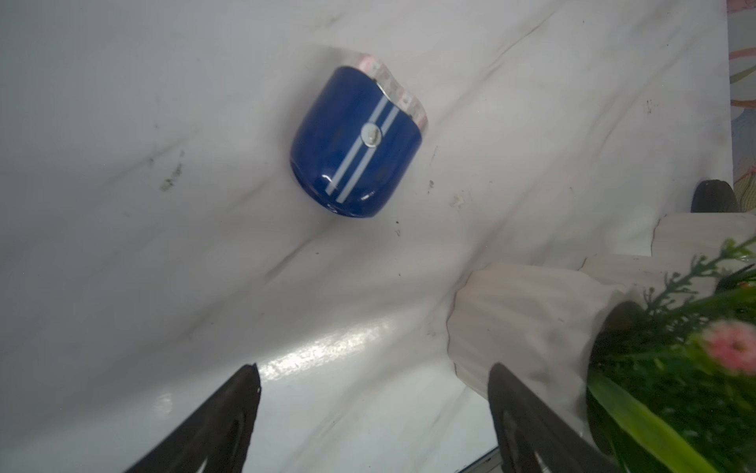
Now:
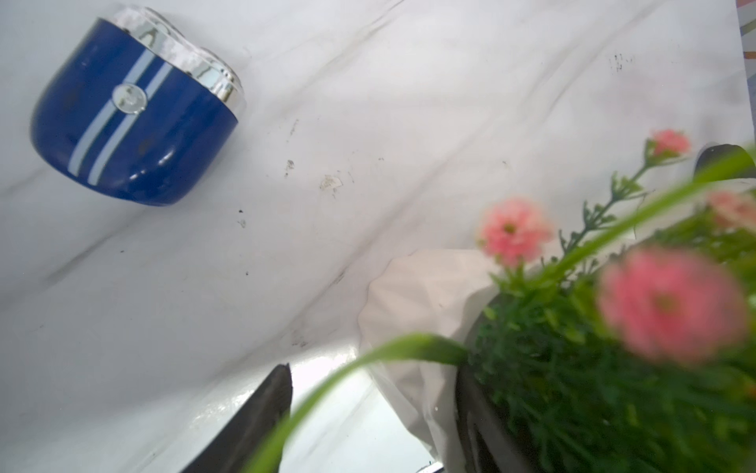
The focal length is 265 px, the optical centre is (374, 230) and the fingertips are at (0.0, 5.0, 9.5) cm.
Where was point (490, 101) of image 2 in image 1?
[564, 136]
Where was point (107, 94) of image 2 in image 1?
[358, 131]
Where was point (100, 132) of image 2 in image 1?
[351, 161]
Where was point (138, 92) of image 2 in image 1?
[376, 129]
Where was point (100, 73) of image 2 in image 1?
[354, 113]
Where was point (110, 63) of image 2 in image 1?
[359, 105]
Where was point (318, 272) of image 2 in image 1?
[446, 275]
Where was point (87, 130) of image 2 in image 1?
[344, 159]
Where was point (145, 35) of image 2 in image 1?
[383, 82]
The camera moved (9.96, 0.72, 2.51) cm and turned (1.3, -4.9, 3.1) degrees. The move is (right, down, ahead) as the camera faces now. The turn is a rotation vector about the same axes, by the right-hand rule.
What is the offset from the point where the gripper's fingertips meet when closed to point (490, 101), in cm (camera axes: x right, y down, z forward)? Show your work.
In image 1: (564, 136)
Lens distortion: small
Without the rotation = (564, 136) rotated by (-1.3, 4.9, -3.1) degrees = (593, 125)
Disparity in x = 593 - 490 = 103 px
Pixels from centre = 593 - 374 = 219 px
Depth = (focal length * move right - pixels from centre * move ahead) / disparity = (265 * 9.96 - 219 * 2.51) / 103 = (2639.4 - 549.69) / 103 = 2089.71 / 103 = 20.3 cm
Right of the camera: about 8.9 cm
Down from the camera: about -9.3 cm
Offset = (right, down, depth) - fingertips = (8.9, -9.3, 20.3) - (0.0, 5.0, 9.5) = (8.9, -14.3, 10.8) cm
Would the fingertips close on that exact spot? no
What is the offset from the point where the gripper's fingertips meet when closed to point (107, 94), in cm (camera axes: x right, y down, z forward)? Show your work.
In image 1: (358, 131)
Lens distortion: small
Without the rotation = (358, 131) rotated by (-1.3, 4.9, -3.1) degrees = (376, 138)
Disparity in x = 376 - 107 = 269 px
Pixels from centre = 376 - 374 = 2 px
Depth = (focal length * move right - pixels from centre * move ahead) / disparity = (265 * 9.96 - 2 * 2.51) / 269 = (2639.4 - 5.02) / 269 = 2634.38 / 269 = 9.8 cm
Right of the camera: about -9.9 cm
Down from the camera: about -4.7 cm
Offset = (right, down, depth) - fingertips = (-9.9, -4.7, 9.8) - (0.0, 5.0, 9.5) = (-9.9, -9.7, 0.3) cm
Would the fingertips close on that exact spot? no
